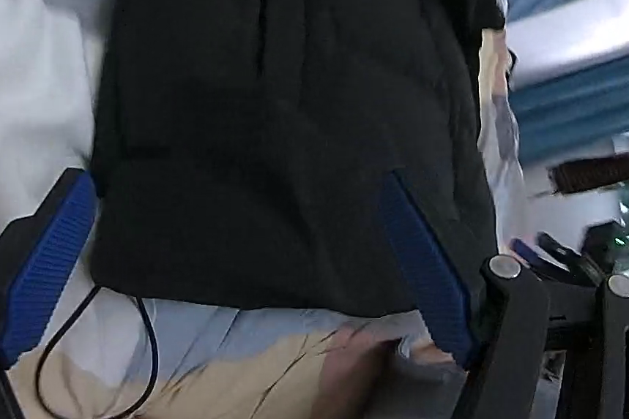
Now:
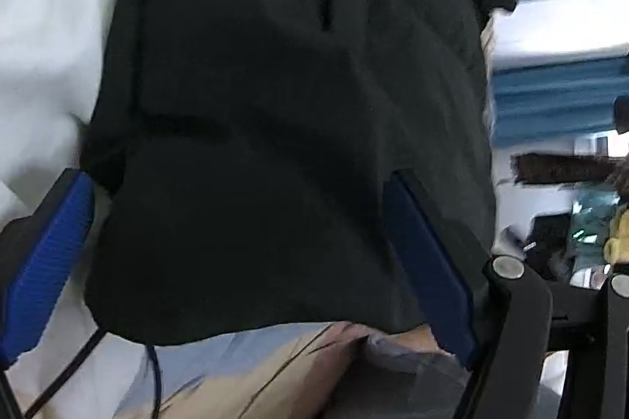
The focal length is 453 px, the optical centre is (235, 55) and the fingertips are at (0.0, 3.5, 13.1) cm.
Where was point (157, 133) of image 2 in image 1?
[132, 159]
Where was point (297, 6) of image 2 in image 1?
[229, 66]
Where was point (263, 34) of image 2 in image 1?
[199, 89]
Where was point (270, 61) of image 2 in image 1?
[204, 107]
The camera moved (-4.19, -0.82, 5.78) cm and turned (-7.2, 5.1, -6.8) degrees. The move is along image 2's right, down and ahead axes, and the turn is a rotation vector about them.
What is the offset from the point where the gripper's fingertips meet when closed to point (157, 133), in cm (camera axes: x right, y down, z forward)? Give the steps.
In image 1: (132, 159)
Lens distortion: too large to triangulate
Depth by eye: about 12.7 cm
Right of the camera = (x - centre x) * depth / focal length = (157 - 235) * 12.7 / 453 = -2.2 cm
Down from the camera = (y - centre y) * depth / focal length = (133 - 55) * 12.7 / 453 = 2.2 cm
Offset = (right, down, depth) - fingertips = (-2.2, 2.2, 12.7) - (0.0, 3.5, 13.1) = (-2.2, -1.3, -0.4) cm
Between the fingers? maybe
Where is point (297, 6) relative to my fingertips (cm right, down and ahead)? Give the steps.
In image 1: (229, 66)
Lens distortion: small
Corrected for the turn = (229, 66) rotated by (7.2, -5.1, 6.8) degrees = (191, 6)
Disparity in x = 191 - 297 = -106 px
Pixels from centre = 191 - 235 = -44 px
Depth = (focal length * move right - pixels from centre * move ahead) / disparity = (453 * (-4.19) - (-44) * 5.78) / (-106) = (-1898.07 - (-254.32)) / (-106) = -1643.75 / (-106) = 15.5 cm
Right of the camera = (x - centre x) * depth / focal length = (297 - 235) * 15.5 / 453 = 2.1 cm
Down from the camera = (y - centre y) * depth / focal length = (6 - 55) * 15.5 / 453 = -1.7 cm
Offset = (right, down, depth) - fingertips = (2.1, -1.7, 15.5) - (0.0, 3.5, 13.1) = (2.1, -5.2, 2.4) cm
Between the fingers? no
